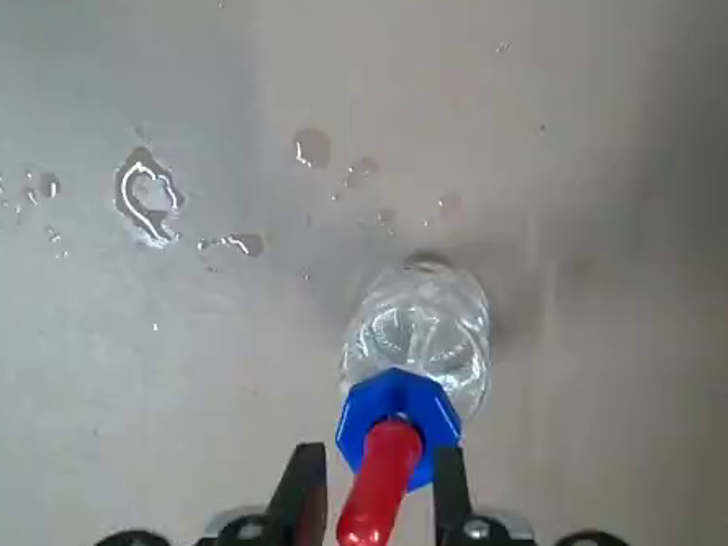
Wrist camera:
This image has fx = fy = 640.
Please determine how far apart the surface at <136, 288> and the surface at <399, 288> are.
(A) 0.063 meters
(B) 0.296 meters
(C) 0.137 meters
C
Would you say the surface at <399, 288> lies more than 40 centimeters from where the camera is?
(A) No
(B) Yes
A
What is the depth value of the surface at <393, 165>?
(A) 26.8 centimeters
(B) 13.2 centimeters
A
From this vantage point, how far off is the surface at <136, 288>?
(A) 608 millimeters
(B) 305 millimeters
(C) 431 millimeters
B
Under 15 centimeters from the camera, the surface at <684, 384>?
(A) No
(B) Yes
A
